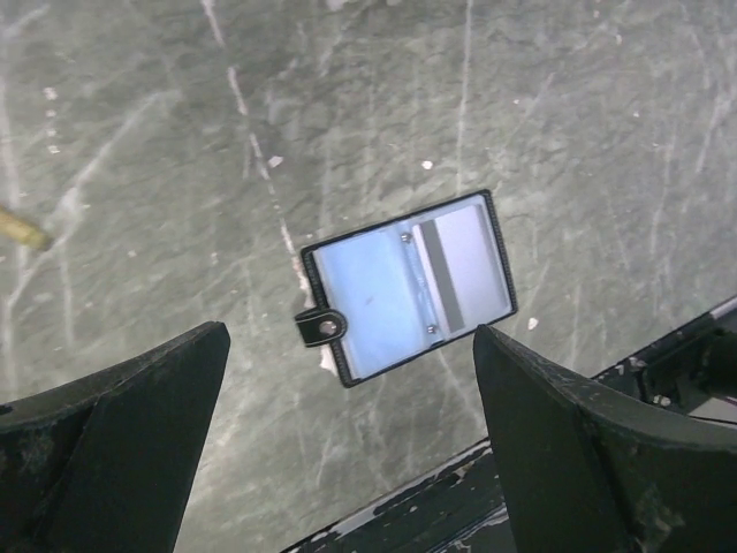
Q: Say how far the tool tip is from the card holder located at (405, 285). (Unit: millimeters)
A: My estimate: 180 mm.
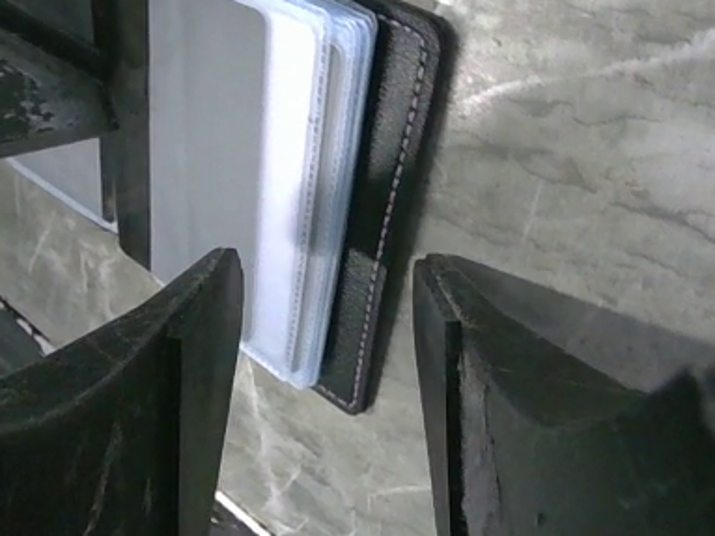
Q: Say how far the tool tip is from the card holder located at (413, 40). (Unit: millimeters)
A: My estimate: 47 mm.
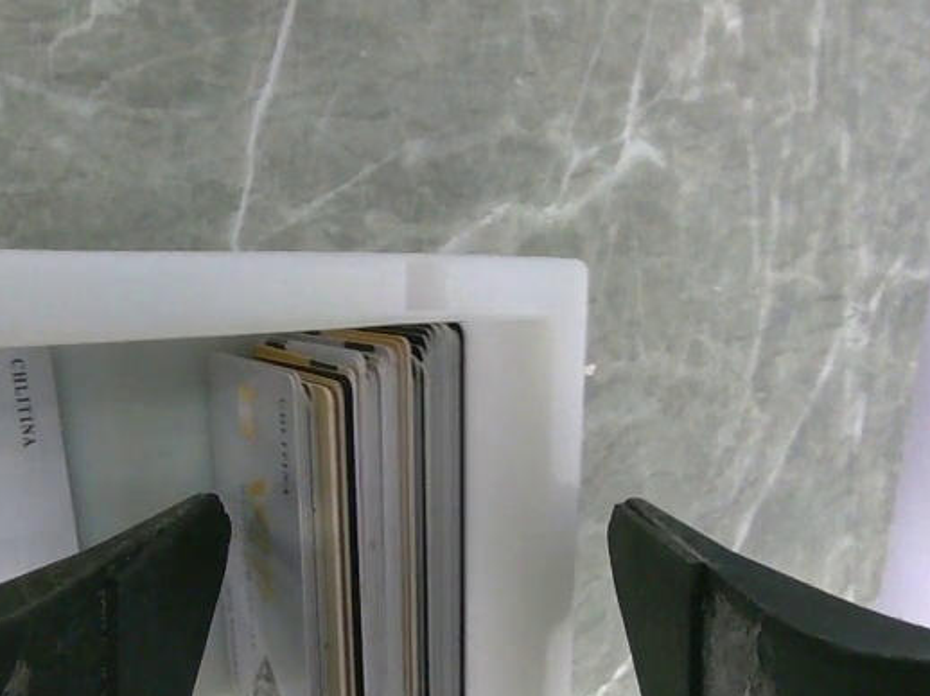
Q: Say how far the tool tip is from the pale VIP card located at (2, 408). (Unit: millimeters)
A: My estimate: 90 mm.
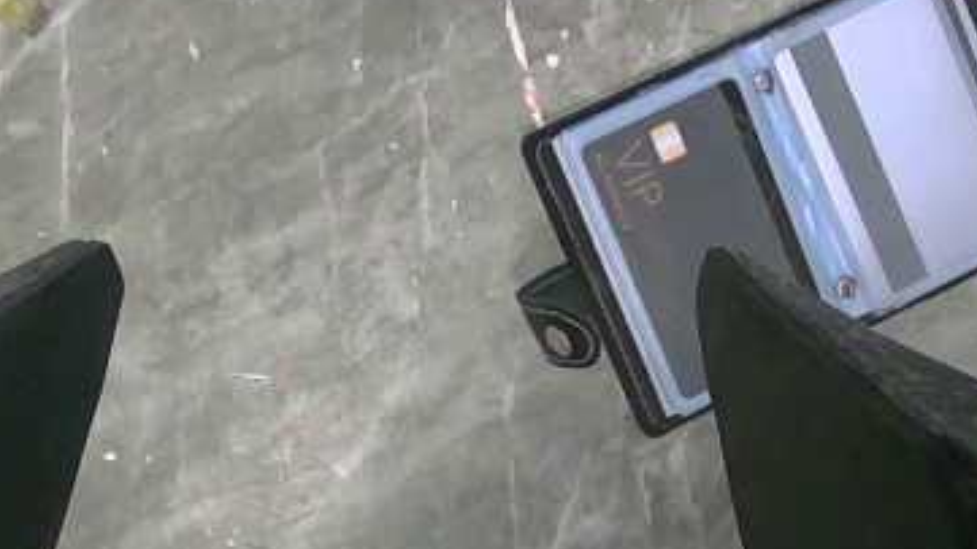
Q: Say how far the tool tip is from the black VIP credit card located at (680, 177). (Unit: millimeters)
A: My estimate: 183 mm.
